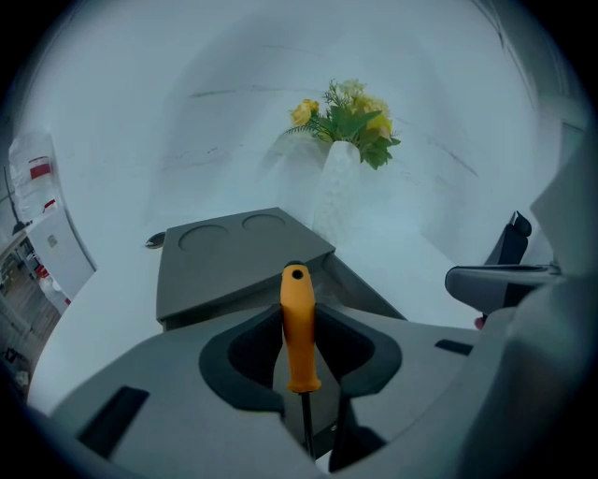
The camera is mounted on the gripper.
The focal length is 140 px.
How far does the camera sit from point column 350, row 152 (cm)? It's roughly 18.3 centimetres from the lens.
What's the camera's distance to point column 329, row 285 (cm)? Around 20.2 centimetres.
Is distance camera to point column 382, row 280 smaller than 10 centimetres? no
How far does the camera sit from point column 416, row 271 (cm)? The camera is 26.6 centimetres from point column 416, row 271.
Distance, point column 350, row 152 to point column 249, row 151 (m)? Looks like 0.205 metres.
